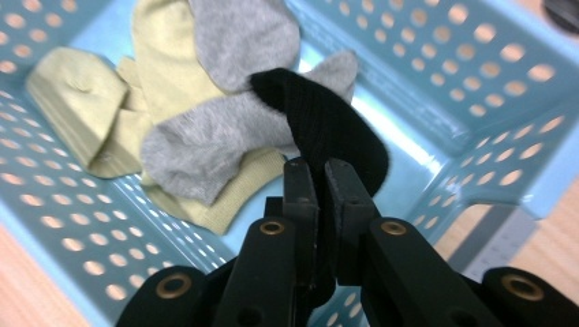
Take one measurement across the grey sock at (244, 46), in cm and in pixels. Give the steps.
True size ~ 7.1 cm
Endpoints: (195, 46), (298, 46)
Size in the image = 298 - 195 = 103 px
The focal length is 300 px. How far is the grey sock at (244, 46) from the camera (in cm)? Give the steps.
Distance = focal length * true size / size in the image = 300 * 7.1 / 103 = 20.7 cm
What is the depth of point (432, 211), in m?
0.165
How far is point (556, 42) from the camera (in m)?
0.119
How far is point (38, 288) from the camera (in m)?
0.202
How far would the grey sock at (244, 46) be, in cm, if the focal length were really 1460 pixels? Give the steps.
Distance = focal length * true size / size in the image = 1460 * 7.1 / 103 = 100.6 cm
